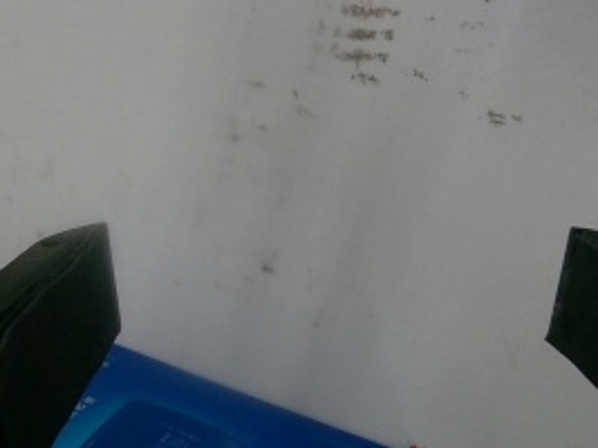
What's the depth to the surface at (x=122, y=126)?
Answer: 28.7 cm
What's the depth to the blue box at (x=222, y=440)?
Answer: 24.6 cm
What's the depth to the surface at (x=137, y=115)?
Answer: 28.4 cm
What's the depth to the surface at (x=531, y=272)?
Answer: 24.9 cm
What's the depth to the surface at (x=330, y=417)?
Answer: 28.3 cm
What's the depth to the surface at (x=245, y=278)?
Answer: 28.2 cm
